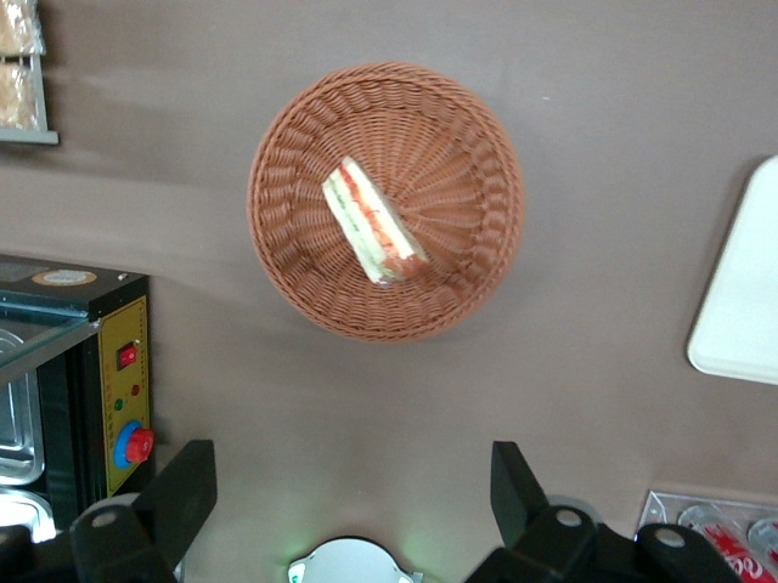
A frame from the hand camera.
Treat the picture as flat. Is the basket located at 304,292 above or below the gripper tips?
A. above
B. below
A.
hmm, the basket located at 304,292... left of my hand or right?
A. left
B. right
A.
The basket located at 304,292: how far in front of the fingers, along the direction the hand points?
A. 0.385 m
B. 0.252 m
A.
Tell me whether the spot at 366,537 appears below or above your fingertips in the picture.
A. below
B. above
A.
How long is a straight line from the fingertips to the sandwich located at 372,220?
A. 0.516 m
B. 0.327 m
B.
